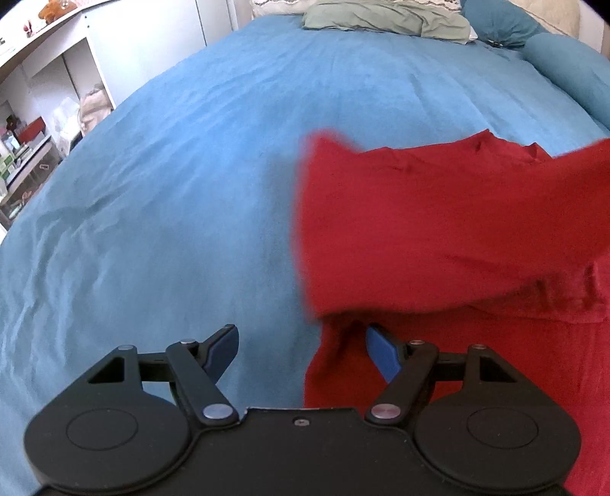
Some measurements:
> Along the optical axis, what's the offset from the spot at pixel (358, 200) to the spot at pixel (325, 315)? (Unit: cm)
Depth difference is -5.6 cm.
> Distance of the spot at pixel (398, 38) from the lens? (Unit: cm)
The spot at pixel (398, 38) sits about 63.1 cm away.
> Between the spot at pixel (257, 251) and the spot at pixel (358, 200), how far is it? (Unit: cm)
Roughly 8.4 cm.
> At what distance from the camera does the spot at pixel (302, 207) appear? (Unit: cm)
About 21.6 cm.
